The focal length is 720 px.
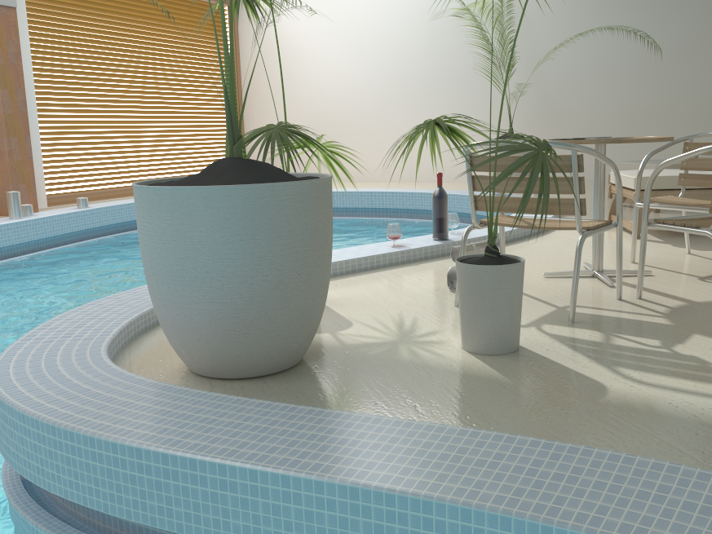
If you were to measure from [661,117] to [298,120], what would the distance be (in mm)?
5541

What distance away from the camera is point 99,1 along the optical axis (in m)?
9.77

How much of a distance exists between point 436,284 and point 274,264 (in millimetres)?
1657

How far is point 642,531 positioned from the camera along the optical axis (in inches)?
49.7

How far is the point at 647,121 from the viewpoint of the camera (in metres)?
9.41

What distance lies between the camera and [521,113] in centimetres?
1014

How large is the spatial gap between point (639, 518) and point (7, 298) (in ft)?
15.4

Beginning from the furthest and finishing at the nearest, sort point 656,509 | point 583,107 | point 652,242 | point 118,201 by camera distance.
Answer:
point 583,107, point 118,201, point 652,242, point 656,509

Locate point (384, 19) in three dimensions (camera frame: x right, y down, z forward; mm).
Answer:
(430, -3727, 10813)

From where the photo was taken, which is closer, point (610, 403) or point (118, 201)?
point (610, 403)

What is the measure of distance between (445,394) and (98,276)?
4182mm

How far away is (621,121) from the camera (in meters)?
9.55

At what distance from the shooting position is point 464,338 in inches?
102

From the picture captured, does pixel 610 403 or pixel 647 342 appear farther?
pixel 647 342

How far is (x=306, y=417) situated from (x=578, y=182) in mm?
1629

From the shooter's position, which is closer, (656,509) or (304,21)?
(656,509)

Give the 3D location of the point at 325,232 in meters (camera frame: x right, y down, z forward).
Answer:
(-0.10, -0.11, 2.38)

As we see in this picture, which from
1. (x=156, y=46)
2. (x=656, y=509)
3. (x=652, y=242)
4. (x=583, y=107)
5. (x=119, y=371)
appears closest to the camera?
(x=656, y=509)

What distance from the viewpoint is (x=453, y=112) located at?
10585mm

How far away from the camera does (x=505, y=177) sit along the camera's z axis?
7.04 ft

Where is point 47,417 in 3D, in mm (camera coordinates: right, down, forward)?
(-802, 391, 1918)

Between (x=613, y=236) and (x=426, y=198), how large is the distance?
348cm

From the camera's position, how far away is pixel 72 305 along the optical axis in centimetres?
473
